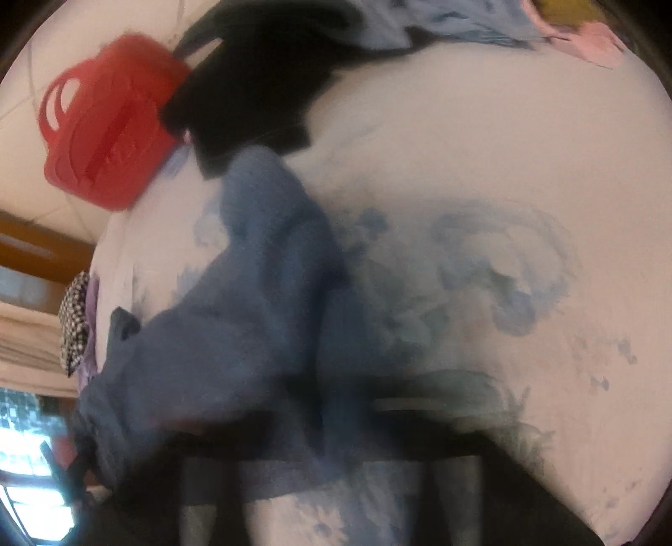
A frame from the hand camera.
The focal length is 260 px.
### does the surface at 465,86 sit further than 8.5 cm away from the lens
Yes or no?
yes

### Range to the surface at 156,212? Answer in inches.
12.4 in

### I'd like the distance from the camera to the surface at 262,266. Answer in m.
0.162 m

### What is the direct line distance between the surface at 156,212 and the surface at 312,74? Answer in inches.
11.6 in

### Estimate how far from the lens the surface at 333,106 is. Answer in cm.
19.6 cm

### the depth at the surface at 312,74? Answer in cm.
17.4 cm

